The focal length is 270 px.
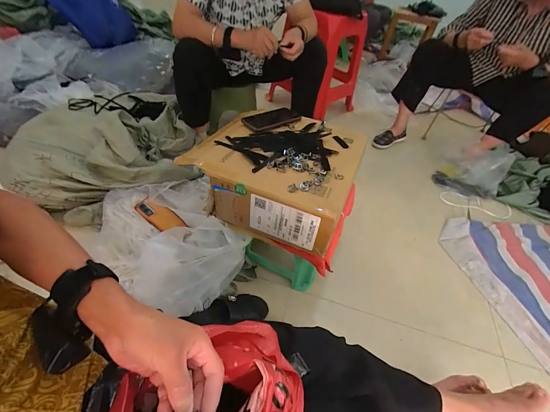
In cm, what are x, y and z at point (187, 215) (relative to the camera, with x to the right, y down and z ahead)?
(-25.8, 2.7, 80.4)

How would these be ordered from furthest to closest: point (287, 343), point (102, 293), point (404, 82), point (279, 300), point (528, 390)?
point (404, 82) > point (279, 300) > point (528, 390) > point (287, 343) > point (102, 293)

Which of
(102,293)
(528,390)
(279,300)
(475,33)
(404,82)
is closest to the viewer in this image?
(102,293)

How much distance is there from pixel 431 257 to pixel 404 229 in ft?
0.396

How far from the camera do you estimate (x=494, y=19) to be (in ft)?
3.680

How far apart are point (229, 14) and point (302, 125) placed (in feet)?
1.653

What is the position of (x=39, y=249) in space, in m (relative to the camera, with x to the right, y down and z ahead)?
(-0.234, 0.043, 0.271)

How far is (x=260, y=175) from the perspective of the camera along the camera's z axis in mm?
585

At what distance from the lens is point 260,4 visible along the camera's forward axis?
0.953m

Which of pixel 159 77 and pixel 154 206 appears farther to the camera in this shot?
pixel 159 77

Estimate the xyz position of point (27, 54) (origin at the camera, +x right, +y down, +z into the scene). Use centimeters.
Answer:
(-115.1, -70.6, 126.7)

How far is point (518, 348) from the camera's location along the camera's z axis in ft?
2.483

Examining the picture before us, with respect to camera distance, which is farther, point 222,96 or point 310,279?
point 222,96

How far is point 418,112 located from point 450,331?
4.514 feet

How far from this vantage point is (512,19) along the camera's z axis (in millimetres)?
1089

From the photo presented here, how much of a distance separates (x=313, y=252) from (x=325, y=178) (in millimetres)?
165

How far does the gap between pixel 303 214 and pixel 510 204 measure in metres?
1.124

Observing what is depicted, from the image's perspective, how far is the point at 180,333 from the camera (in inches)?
10.20

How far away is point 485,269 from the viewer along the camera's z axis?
36.13 inches

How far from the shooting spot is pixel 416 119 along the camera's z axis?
1671 mm

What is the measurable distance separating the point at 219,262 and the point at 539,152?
5.486 ft

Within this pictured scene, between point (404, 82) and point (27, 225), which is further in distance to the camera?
point (404, 82)

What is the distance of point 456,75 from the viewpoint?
4.003 ft
